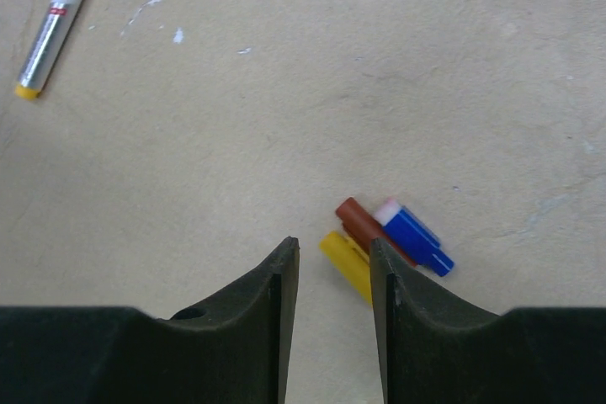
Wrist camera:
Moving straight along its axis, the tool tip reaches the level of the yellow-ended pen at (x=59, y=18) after 12 cm.
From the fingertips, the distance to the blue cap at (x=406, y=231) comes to 3 cm.
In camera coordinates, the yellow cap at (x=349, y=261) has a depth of 17 cm.
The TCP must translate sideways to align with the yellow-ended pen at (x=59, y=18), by 15 cm to the left.
